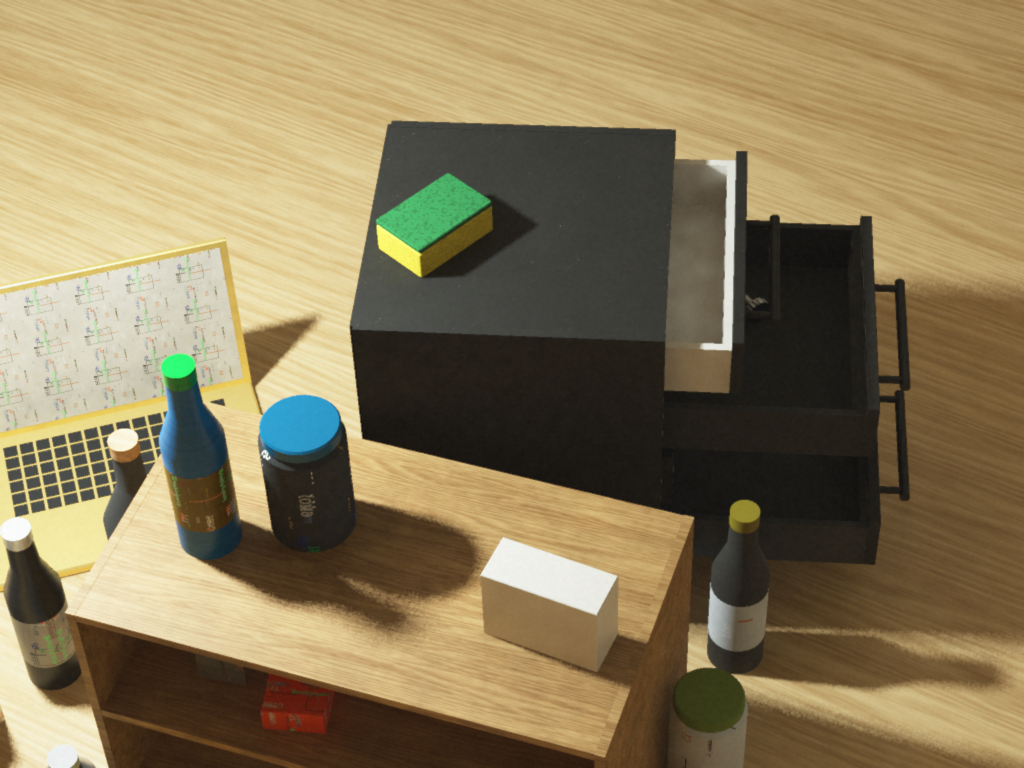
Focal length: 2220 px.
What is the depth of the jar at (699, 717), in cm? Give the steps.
Physical size ≈ 7.5 cm
Opposite edges: (669, 716), (746, 719)
Apparent size = √((746 − 669)² + (719 − 716)²) = 77 px
Distance = focal length × physical size ÷ apparent size = 2220 × 7.5 ÷ 77 = 216.2 cm
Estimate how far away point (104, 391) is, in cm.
261.5
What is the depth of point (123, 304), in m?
2.552
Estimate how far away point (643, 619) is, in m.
2.029
